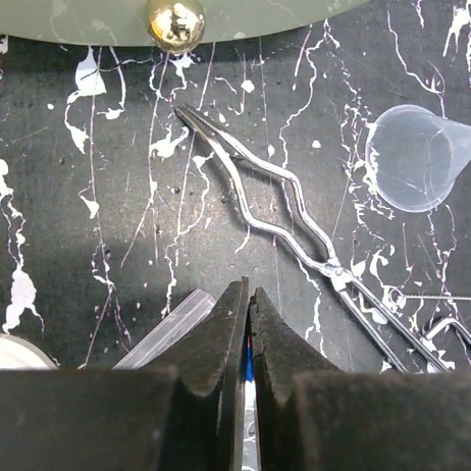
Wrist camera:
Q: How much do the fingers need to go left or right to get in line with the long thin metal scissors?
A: left 21 mm
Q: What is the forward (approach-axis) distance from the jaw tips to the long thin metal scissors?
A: 99 mm
